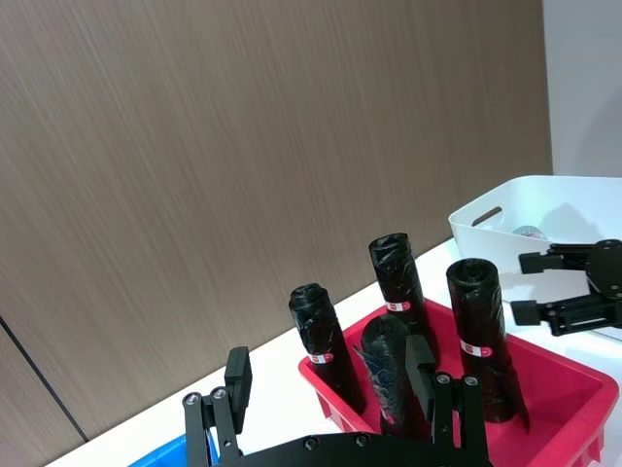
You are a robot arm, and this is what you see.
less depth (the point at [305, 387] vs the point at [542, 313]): The point at [542, 313]
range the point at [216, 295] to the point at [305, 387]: 18.2 cm
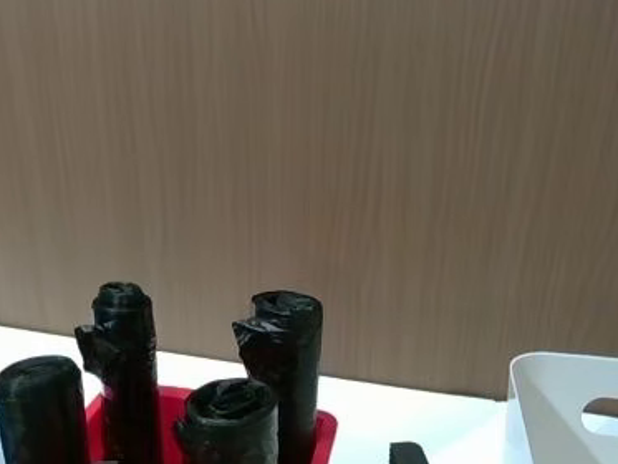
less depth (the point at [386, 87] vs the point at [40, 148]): The point at [386, 87]
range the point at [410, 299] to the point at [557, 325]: 12.7 cm
